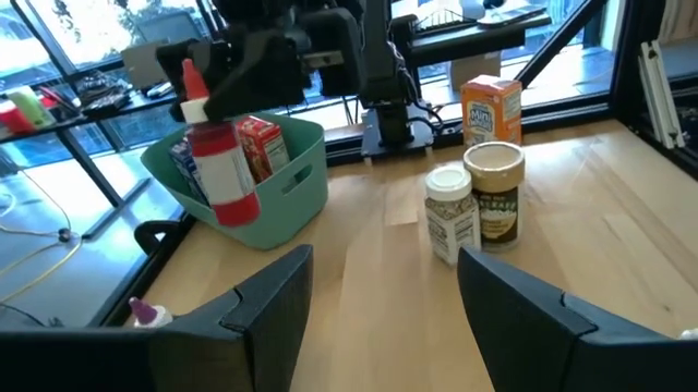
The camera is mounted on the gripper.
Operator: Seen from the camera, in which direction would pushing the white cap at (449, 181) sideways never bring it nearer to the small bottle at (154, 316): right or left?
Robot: right
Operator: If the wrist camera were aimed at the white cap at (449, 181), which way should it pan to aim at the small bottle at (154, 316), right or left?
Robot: left
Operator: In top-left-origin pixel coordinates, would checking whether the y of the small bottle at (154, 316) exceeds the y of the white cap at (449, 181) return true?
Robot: yes
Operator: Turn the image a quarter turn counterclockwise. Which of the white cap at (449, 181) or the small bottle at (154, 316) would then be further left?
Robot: the white cap
